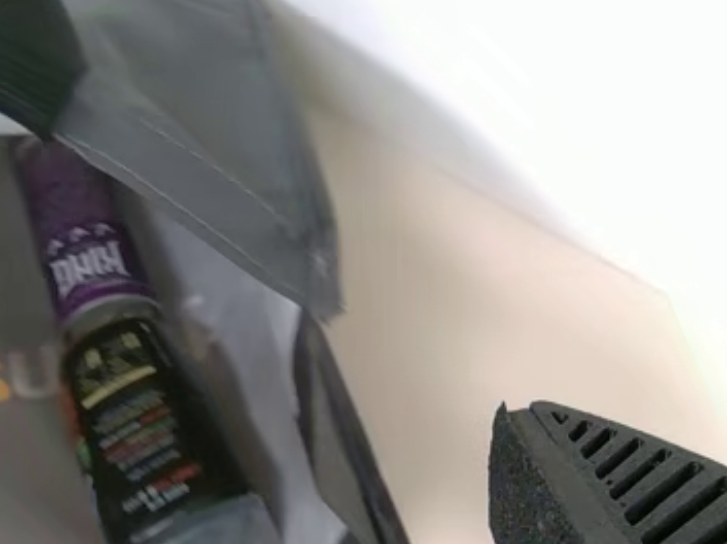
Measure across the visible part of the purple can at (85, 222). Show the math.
Physical size ≈ 4.4 cm
Edges: (35, 237), (114, 214)
Size in pixels = √((114 - 35)² + (237 - 214)²) = 82 px
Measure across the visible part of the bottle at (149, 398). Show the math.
Physical size ≈ 5.8 cm
Edges: (76, 435), (195, 377)
Size in pixels = √((195 - 76)² + (435 - 377)²) = 132 px
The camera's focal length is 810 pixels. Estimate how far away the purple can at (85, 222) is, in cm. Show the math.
Depth = focal length · physical size / size in pixels = 810 · 4.4 / 82 = 43.5 cm
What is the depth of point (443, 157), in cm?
48.5
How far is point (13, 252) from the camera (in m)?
0.47
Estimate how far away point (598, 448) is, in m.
0.10
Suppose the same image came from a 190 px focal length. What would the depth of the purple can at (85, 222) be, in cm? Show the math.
Depth = focal length · physical size / size in pixels = 190 · 4.4 / 82 = 10.2 cm
